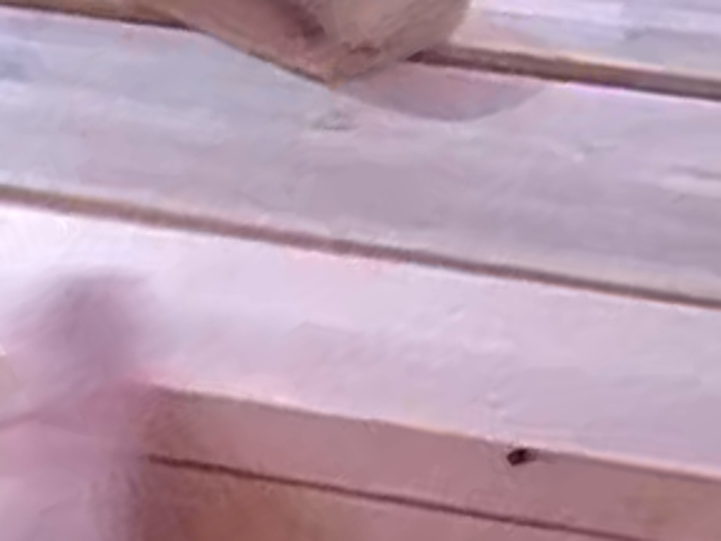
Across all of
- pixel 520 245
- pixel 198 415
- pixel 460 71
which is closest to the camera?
pixel 198 415

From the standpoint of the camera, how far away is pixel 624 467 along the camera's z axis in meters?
0.300

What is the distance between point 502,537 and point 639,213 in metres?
0.143

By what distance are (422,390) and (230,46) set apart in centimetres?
20.1

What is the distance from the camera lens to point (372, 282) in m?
0.344

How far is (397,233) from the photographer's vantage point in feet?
1.349

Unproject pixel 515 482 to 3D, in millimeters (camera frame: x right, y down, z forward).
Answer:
(29, 41, 305)

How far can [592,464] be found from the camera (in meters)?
0.301

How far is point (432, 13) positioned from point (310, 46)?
0.154 feet

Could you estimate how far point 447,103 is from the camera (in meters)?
0.477

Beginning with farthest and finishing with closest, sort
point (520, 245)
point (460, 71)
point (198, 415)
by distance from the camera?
point (460, 71) > point (520, 245) > point (198, 415)

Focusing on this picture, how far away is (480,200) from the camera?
1.420ft

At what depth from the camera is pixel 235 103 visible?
0.452m

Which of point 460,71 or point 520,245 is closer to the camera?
point 520,245

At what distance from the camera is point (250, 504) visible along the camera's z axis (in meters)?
0.317

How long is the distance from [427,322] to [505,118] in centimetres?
15.3

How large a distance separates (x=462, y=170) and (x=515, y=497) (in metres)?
0.155

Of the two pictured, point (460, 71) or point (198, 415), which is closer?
point (198, 415)

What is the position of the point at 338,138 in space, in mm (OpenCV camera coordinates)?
(-7, -39, 449)

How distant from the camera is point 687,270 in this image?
0.405 m

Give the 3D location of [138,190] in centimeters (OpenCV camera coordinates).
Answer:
(-5.8, -2.1, 40.1)
